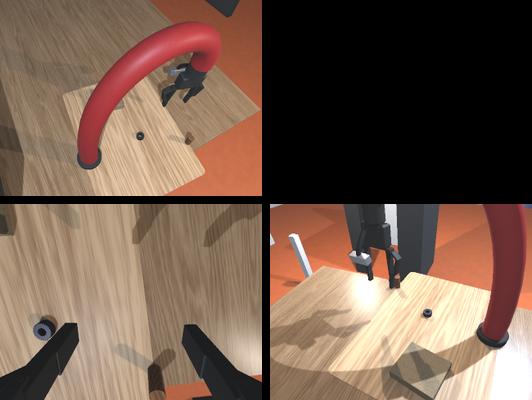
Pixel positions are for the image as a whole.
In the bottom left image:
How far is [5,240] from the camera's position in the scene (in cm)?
20.9

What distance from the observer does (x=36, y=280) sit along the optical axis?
225 millimetres

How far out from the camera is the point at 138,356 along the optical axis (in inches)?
10.07

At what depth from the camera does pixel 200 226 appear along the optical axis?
0.190 metres

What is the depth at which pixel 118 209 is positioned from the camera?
0.617ft

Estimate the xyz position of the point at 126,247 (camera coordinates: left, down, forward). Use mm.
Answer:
(6, -77, 203)

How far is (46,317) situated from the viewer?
0.800 feet

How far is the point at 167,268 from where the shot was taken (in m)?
0.209

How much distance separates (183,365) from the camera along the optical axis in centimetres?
25.6

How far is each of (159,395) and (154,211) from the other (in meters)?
0.250

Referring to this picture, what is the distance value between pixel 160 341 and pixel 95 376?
5.41 inches

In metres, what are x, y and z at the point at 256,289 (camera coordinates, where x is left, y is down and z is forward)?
(-0.176, -0.018, 0.211)
